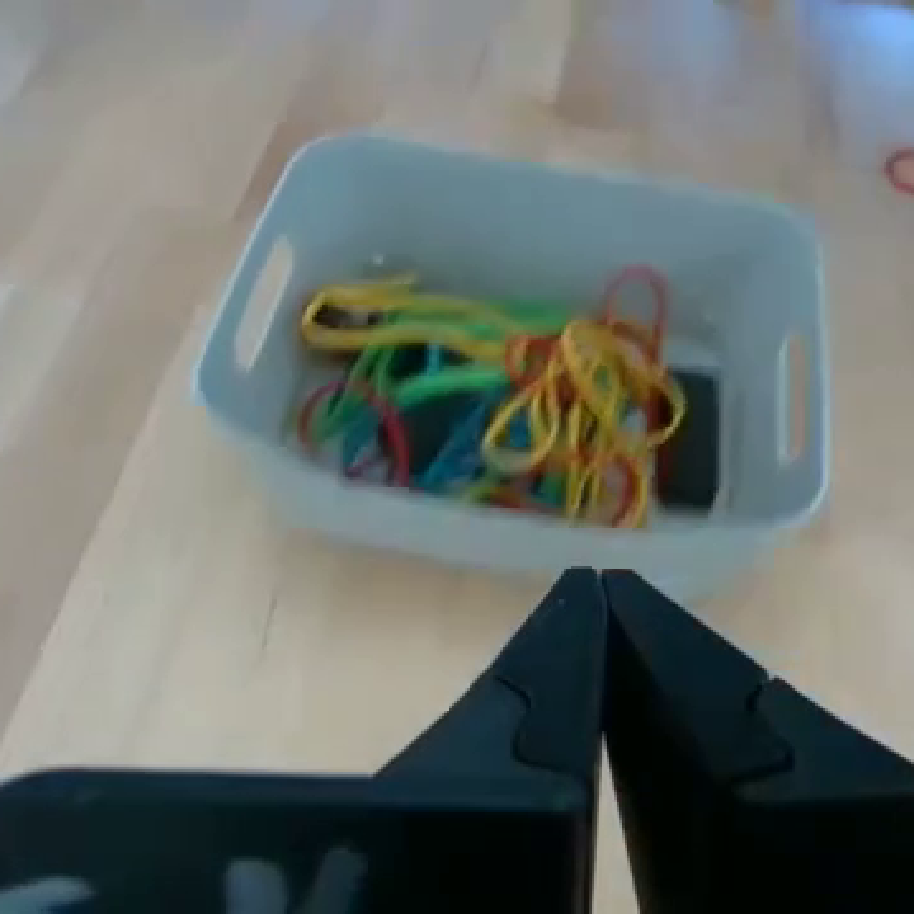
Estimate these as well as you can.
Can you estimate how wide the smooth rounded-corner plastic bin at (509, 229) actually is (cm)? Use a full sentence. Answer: To fit around the smooth rounded-corner plastic bin at (509, 229), the fingers should spread 19.8 cm.
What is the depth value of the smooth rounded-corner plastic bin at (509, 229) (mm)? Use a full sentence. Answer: The distance from the camera to the smooth rounded-corner plastic bin at (509, 229) is 328 mm.
